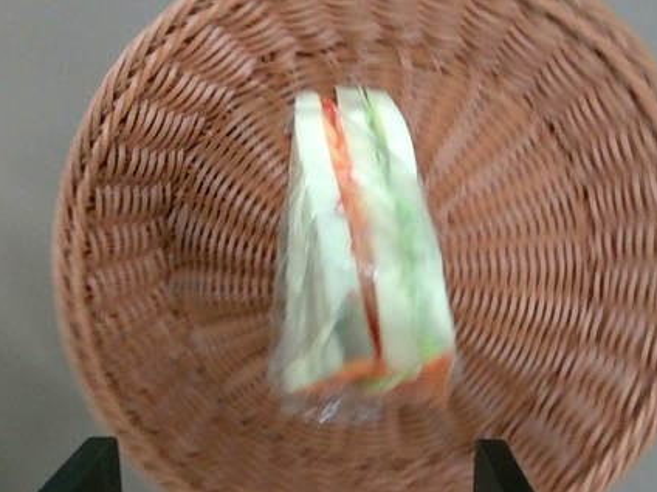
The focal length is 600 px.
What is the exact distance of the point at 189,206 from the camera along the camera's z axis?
0.309 meters

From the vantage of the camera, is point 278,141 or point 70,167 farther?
point 278,141

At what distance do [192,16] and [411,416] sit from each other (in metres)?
0.223

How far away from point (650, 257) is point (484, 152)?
0.300 feet

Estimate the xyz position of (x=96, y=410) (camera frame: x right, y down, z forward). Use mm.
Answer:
(-107, 77, 280)

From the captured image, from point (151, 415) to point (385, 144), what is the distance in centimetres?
17.4

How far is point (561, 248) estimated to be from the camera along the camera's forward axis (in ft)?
0.982

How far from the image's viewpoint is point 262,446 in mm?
316

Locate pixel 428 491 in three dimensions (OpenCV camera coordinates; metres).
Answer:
(0.052, 0.127, 0.307)

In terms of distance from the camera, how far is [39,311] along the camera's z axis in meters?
0.337

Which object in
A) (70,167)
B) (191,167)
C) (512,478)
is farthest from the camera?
(191,167)

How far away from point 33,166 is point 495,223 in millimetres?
244

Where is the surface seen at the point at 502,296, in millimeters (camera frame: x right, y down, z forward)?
(89, 26, 304)

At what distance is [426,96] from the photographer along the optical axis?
0.960 feet

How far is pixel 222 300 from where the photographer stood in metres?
0.312

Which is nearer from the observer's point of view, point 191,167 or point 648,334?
point 648,334

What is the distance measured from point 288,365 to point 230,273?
7.6cm

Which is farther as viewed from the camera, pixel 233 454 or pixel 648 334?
pixel 233 454

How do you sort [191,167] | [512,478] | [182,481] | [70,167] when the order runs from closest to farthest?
[512,478] < [70,167] < [182,481] < [191,167]

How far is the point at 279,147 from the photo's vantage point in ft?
0.983

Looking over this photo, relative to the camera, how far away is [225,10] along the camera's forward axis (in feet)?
0.833

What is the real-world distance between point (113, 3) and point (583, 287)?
0.279 metres

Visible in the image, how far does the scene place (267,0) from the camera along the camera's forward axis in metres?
0.260
